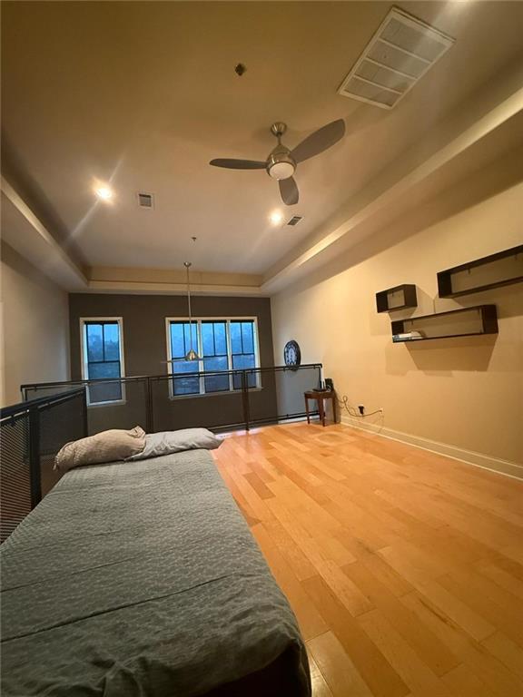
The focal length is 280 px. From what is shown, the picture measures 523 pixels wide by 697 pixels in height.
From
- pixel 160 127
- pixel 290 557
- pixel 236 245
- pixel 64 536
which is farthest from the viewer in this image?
pixel 236 245

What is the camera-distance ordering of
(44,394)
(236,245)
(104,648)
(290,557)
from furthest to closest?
(236,245), (44,394), (290,557), (104,648)

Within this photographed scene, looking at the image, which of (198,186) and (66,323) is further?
(66,323)

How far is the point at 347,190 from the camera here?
349 centimetres

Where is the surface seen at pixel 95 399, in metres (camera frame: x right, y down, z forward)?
(-3.40, 1.05, 5.79)

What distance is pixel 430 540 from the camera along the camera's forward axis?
1.72m

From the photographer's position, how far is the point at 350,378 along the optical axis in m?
4.53

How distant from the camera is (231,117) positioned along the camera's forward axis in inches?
90.7

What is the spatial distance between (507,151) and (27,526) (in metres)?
4.06

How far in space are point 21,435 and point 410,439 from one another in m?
3.70

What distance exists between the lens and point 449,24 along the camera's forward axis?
1781mm

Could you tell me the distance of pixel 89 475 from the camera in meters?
1.67

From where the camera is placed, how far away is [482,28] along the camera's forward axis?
1.82 metres

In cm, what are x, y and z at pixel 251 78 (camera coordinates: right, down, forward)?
(-7, -192, 201)

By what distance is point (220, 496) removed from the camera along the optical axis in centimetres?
136

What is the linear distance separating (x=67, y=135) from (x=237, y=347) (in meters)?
5.19

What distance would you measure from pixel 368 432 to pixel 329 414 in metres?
0.97

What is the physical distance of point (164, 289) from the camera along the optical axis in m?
6.07

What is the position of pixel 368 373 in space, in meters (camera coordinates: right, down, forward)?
(1.56, 0.37, 4.13)

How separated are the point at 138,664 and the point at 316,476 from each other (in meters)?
2.32

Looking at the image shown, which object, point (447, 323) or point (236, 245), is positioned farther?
point (236, 245)

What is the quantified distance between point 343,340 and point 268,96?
333 cm

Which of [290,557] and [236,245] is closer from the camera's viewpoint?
[290,557]
